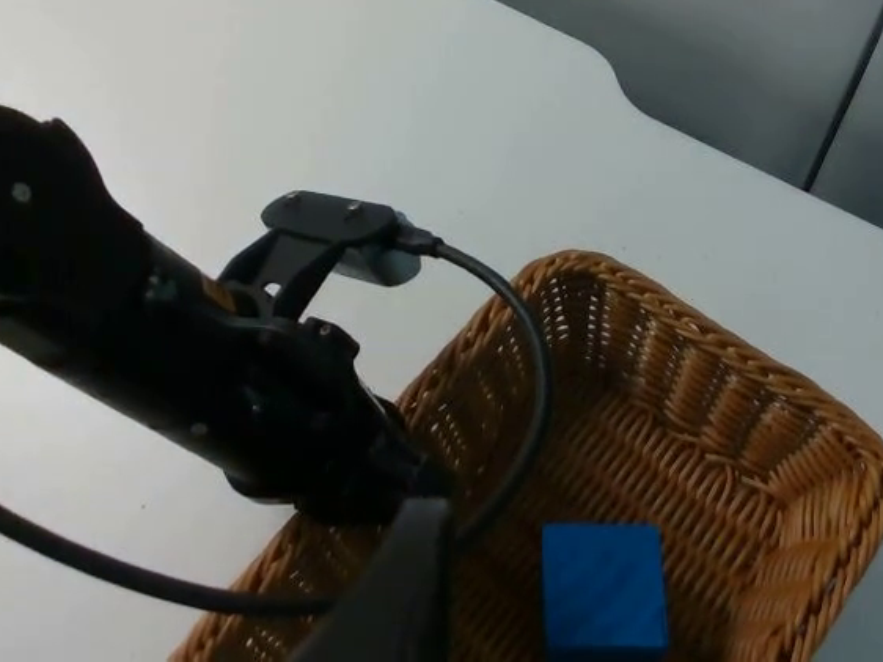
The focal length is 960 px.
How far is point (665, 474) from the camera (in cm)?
44.7
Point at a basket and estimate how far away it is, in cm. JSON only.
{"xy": [806, 444], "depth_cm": 41.3}
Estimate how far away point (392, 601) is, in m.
0.089
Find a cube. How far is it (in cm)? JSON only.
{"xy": [605, 588], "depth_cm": 36.6}
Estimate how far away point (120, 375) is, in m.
0.291
